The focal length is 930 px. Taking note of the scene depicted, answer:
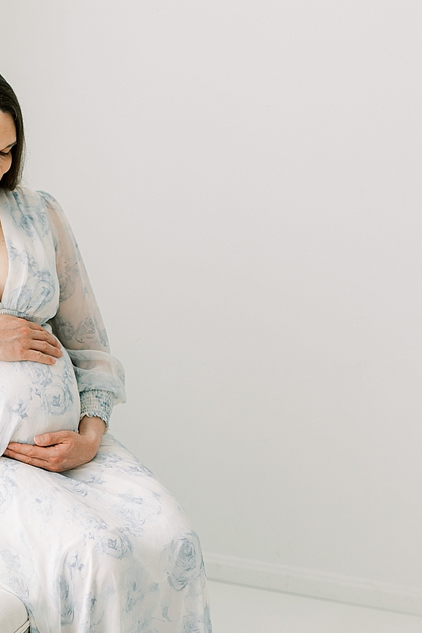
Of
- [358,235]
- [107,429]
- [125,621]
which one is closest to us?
[125,621]

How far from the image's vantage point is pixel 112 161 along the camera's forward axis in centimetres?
284

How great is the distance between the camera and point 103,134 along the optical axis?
283cm

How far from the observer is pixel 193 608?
167cm

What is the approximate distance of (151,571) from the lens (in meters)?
1.63

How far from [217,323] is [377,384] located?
505 millimetres

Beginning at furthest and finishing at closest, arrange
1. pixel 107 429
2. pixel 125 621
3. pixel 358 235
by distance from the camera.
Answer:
1. pixel 358 235
2. pixel 107 429
3. pixel 125 621

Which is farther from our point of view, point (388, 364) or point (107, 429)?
point (388, 364)

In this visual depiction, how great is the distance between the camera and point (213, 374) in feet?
9.32

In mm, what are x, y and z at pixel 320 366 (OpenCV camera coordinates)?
(323, 152, 2786)

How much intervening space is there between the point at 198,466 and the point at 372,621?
696mm

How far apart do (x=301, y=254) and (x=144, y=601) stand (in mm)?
1387

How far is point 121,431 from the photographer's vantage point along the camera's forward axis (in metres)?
2.93

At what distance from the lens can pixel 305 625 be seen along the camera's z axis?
103 inches

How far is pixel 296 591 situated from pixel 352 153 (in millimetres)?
1311

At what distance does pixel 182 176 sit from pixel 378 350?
77 cm

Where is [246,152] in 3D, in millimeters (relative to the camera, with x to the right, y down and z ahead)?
(99, -468, 2764)

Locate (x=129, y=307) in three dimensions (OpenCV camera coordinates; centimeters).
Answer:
(-25, -2, 287)

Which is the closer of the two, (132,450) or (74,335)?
(74,335)

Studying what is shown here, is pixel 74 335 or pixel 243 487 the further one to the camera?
pixel 243 487

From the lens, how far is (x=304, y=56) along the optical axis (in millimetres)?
2711

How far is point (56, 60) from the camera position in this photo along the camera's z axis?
9.30 ft

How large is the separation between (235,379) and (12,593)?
54.1 inches
